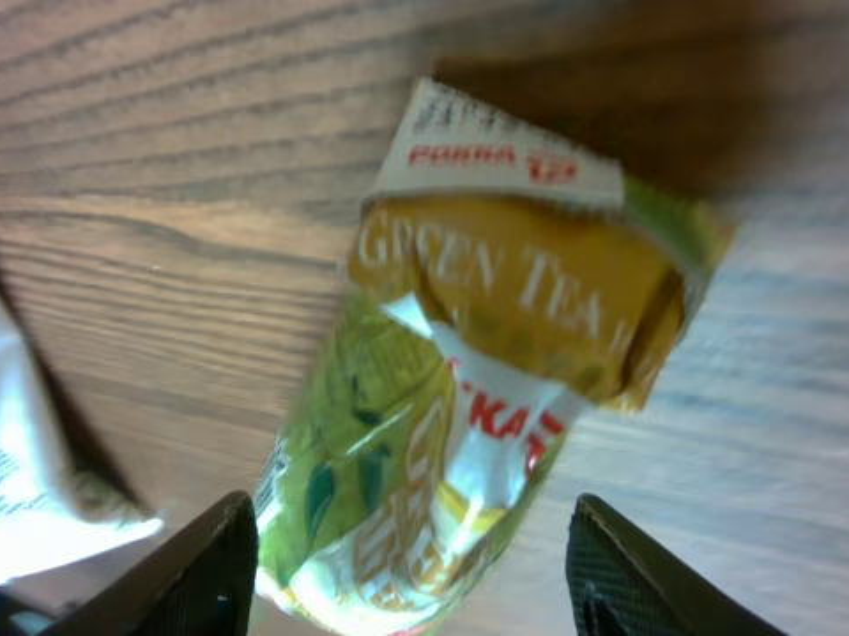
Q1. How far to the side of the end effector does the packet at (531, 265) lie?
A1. right: 1.3 centimetres

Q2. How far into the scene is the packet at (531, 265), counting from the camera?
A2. ~6.2 centimetres

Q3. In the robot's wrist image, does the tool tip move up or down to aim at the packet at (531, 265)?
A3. up

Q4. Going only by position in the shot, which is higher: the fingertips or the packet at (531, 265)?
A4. the packet at (531, 265)

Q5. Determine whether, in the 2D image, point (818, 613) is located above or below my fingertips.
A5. below

